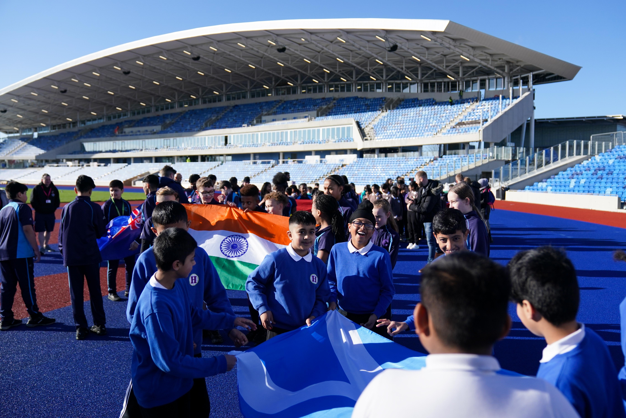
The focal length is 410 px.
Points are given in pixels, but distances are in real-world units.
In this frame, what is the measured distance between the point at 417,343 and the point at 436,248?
4369 mm

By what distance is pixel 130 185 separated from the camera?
53281mm

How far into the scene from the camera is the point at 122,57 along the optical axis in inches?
1647

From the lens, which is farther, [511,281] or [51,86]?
[51,86]

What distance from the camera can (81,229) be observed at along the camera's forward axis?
5.08 meters

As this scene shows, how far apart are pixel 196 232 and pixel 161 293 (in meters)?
4.47

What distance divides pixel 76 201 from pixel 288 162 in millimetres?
41570

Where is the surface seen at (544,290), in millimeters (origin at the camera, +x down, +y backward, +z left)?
(298, -1509, -853)

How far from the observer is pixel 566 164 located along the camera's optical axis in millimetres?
30234

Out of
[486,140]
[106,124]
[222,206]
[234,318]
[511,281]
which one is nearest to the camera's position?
[511,281]

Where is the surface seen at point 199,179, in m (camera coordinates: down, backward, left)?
(-0.58, -7.94, 2.19)

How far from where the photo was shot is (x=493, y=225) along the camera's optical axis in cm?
1647

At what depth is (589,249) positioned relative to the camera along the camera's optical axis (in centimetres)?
1113

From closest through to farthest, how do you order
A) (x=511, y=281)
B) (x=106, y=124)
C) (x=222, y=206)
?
(x=511, y=281), (x=222, y=206), (x=106, y=124)

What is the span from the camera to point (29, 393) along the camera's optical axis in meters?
3.75

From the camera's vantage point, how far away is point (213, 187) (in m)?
7.19

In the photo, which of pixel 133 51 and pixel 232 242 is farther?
pixel 133 51

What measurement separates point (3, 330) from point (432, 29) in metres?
31.6

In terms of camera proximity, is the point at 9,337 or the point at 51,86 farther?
the point at 51,86

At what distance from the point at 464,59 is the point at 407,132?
27.5ft

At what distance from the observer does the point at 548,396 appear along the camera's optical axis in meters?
1.06

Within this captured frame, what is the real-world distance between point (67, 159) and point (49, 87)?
22.2 metres

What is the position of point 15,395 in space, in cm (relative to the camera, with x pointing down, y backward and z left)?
(169, -371, 270)
